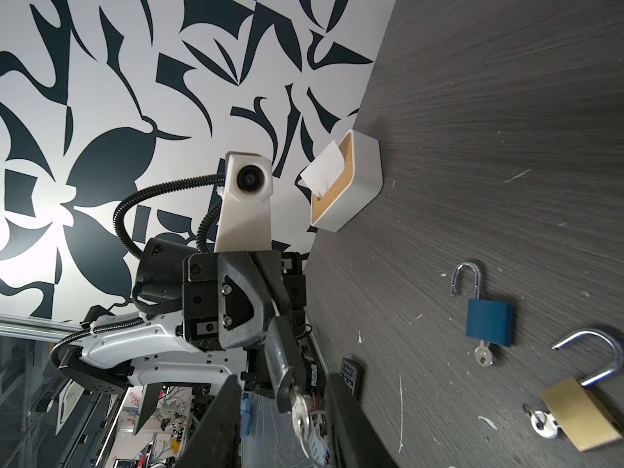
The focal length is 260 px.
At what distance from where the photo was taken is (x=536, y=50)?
293 mm

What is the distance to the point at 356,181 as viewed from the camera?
462 mm

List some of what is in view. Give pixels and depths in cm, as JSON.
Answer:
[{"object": "padlock", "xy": [282, 361], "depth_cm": 11.4}]

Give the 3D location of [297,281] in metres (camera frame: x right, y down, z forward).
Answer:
(-0.014, 0.039, 0.227)

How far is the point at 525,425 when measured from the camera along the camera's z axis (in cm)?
22.5

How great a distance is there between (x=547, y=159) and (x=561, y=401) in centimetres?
18.4

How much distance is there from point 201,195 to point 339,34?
50.5cm

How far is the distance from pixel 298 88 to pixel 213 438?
2.335ft

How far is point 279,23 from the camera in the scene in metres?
0.603

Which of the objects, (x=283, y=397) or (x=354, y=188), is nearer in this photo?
(x=283, y=397)

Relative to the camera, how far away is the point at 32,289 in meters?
0.607

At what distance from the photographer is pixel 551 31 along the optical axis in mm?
285

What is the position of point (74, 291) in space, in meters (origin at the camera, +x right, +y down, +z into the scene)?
(-0.641, 0.144, 0.638)

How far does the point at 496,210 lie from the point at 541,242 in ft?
0.167

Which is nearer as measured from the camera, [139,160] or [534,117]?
[534,117]

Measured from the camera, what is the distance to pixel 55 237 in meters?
0.586

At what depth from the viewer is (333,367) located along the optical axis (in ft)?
1.600
